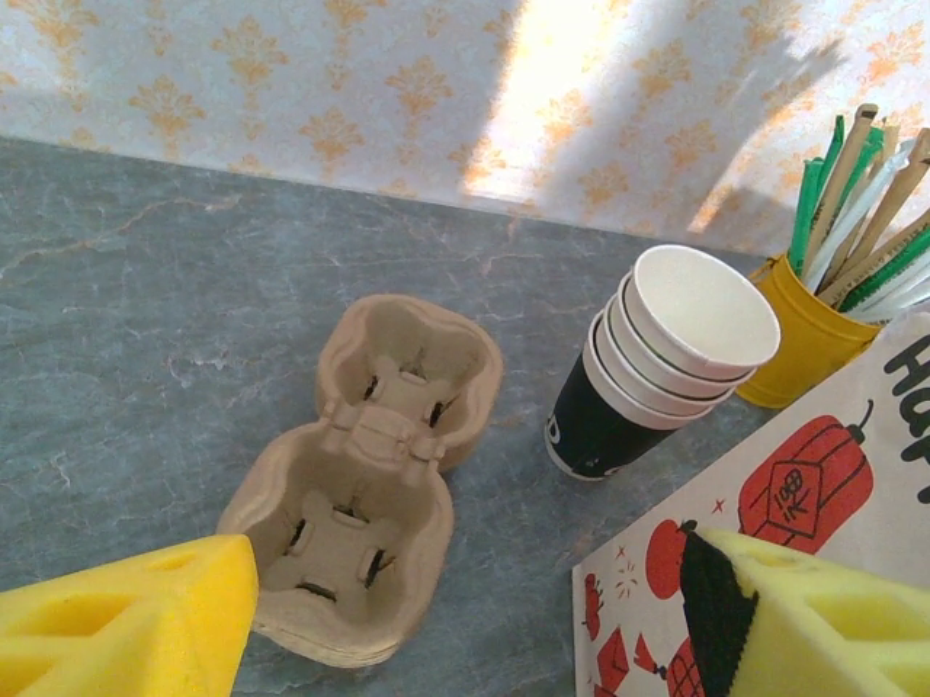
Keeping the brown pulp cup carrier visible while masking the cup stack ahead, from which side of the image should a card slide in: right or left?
Right
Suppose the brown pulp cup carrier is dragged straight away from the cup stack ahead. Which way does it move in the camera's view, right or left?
Left
